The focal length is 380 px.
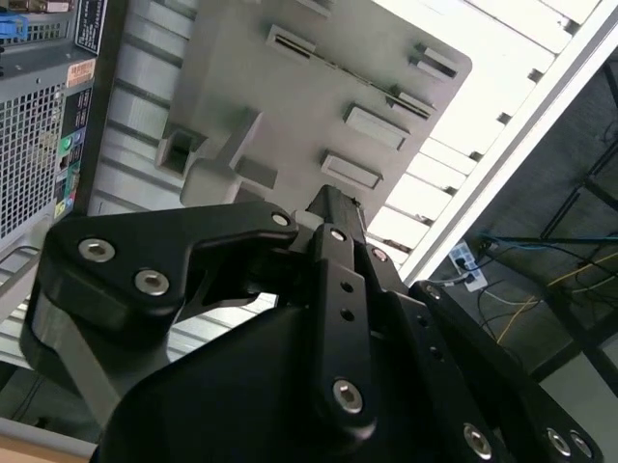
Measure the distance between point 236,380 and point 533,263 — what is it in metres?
1.532

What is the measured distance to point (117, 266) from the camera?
0.232 ft

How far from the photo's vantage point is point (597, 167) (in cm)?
117.4

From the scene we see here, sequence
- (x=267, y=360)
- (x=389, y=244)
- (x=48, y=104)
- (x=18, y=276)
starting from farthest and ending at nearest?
(x=389, y=244) > (x=18, y=276) > (x=48, y=104) > (x=267, y=360)

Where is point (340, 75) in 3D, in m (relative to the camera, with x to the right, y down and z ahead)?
(0.027, -0.127, 0.315)

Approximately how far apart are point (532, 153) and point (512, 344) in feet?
2.787

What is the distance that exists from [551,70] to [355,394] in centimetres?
35.5

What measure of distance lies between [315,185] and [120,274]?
306 millimetres

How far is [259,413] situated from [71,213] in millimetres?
393

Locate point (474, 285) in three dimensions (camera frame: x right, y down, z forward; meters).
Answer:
(0.624, 0.208, 1.421)

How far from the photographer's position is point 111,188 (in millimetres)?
386

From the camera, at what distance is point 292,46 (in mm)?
291

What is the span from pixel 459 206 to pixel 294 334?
13.48 inches

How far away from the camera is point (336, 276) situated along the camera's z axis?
94 mm

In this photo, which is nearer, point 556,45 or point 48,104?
point 48,104

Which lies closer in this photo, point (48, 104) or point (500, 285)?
point (48, 104)

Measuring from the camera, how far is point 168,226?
0.287 ft

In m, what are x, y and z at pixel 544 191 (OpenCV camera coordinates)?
(0.775, -0.124, 1.241)

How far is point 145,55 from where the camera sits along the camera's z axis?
12.59 inches

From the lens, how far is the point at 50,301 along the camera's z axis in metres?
0.071

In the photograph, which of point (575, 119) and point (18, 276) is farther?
point (575, 119)

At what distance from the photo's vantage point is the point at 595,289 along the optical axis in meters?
1.406

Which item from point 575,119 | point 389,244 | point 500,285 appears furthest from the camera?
point 500,285
